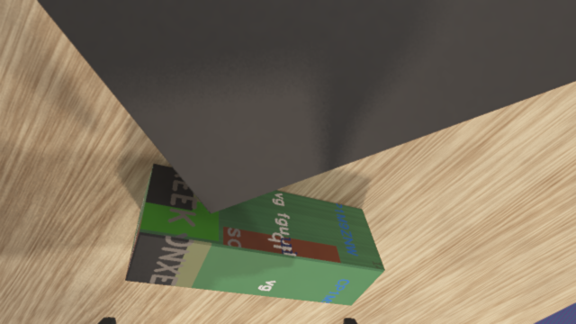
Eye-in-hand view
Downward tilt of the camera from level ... 49 deg
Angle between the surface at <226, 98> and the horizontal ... 0 deg
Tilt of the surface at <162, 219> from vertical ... 0 deg
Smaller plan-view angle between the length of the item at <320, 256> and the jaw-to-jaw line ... 22 deg
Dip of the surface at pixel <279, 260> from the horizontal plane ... 1 deg
